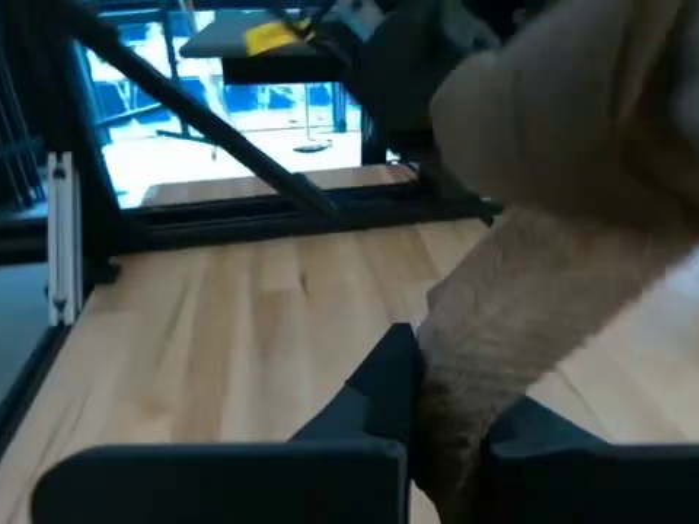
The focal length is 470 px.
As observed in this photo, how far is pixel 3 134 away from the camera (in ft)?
6.799

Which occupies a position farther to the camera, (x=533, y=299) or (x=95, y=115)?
(x=95, y=115)

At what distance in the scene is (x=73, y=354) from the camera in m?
0.365

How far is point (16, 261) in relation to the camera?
1.573 ft

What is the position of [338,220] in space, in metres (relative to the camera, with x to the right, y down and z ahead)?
(-0.011, -0.045, 0.509)

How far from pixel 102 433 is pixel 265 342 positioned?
120mm

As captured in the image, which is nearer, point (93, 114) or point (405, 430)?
point (405, 430)

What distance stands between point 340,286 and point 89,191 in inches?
9.88

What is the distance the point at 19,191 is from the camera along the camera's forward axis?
2177 millimetres

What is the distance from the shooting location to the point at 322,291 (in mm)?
419

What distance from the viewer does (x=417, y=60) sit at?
0.175 metres

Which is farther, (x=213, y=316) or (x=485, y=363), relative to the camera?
(x=213, y=316)

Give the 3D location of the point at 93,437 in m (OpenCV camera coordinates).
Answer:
(-0.158, 0.109, 0.297)

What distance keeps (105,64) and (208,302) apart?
22.7cm

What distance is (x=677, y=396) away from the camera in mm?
296

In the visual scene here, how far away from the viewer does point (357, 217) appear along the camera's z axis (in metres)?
0.511

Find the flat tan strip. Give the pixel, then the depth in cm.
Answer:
[457,382], 7.4 cm

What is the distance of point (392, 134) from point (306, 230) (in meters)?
0.324
